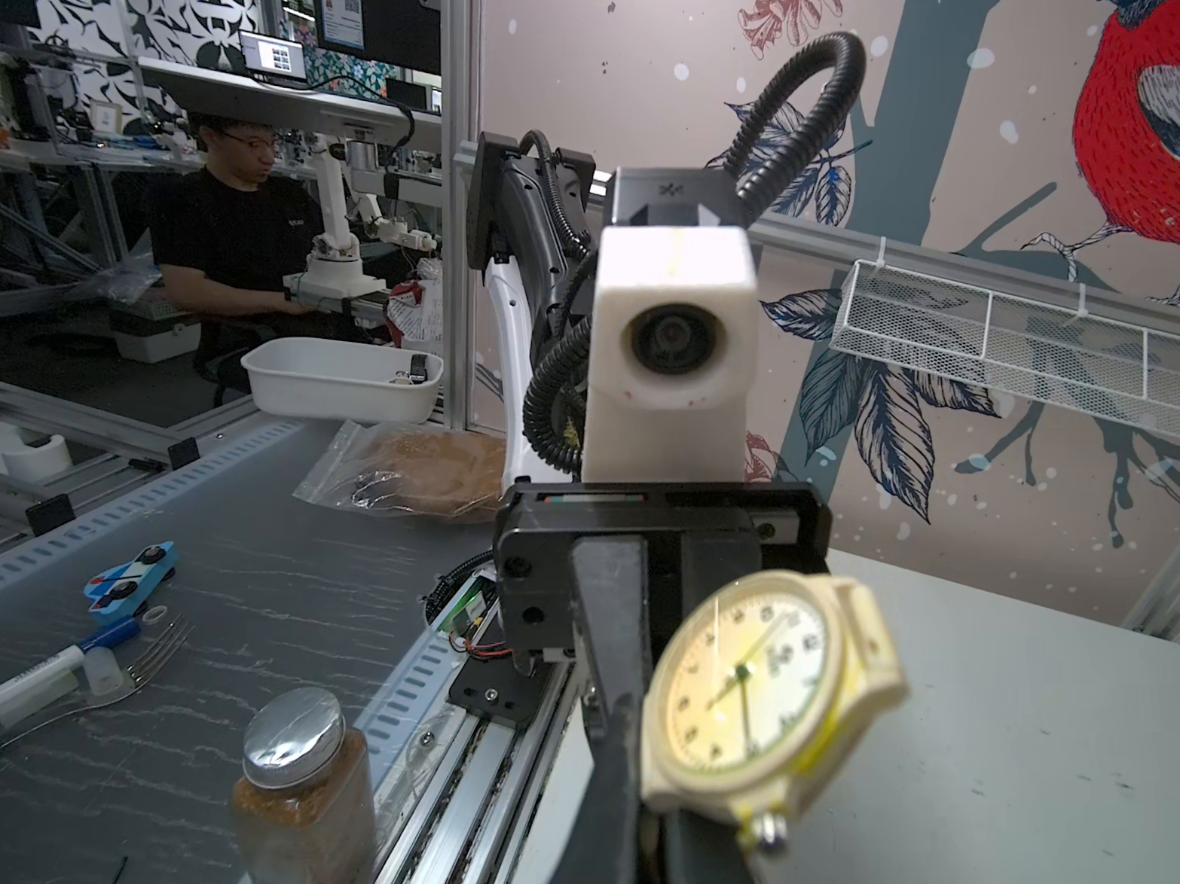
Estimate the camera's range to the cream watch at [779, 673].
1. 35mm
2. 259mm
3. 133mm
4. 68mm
4. 68mm
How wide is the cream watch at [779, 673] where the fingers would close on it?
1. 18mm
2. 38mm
2. 38mm
